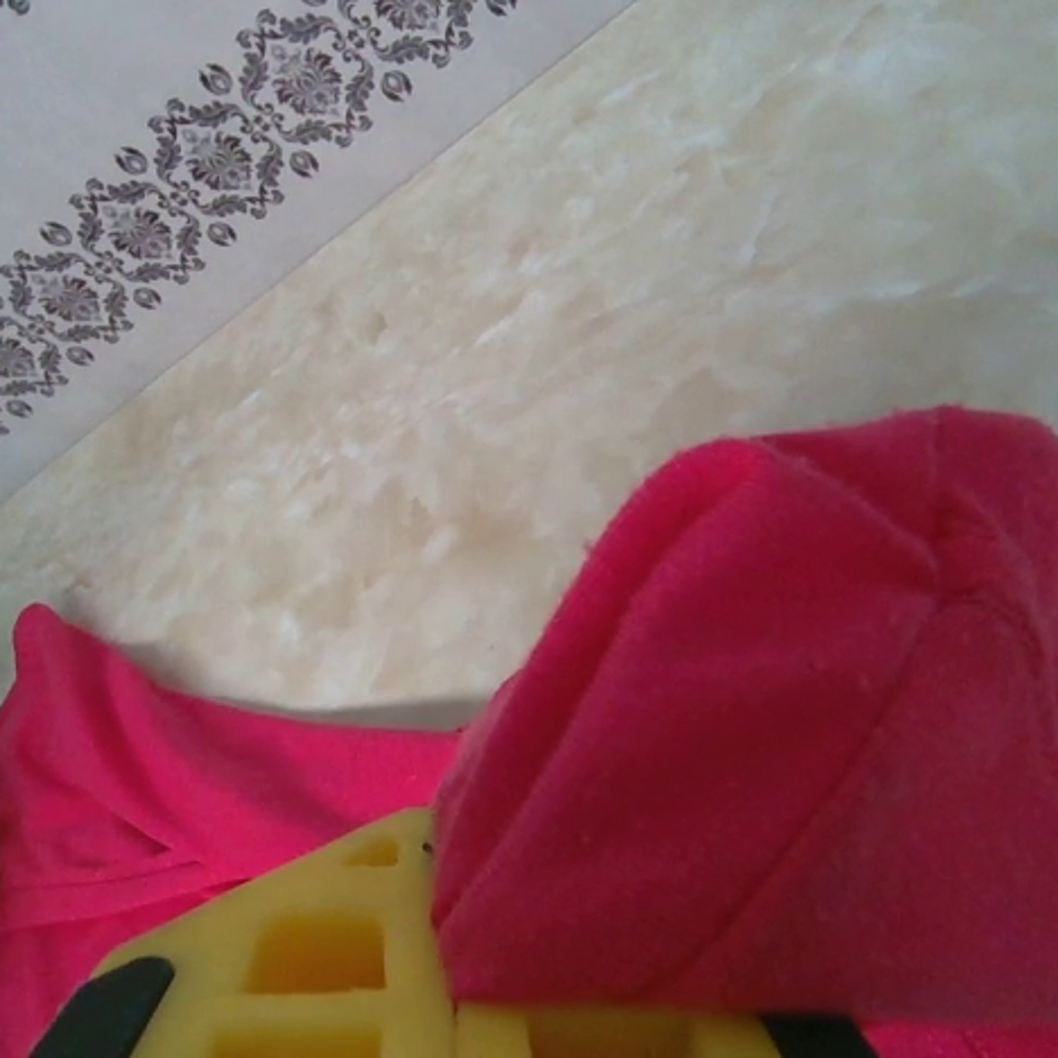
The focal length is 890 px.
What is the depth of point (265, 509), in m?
0.41
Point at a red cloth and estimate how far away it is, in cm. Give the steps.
Location: (824, 751)
Endpoints: (803, 1009), (823, 433)
Size in the image = √((823 - 803)² + (1009 - 433)²) = 576 px
Real size ≈ 4.3 cm
Distance from the camera = focal length · real size / size in the image = 890 · 4.3 / 576 = 6.6 cm
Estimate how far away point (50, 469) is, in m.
0.57
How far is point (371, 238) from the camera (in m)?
0.45
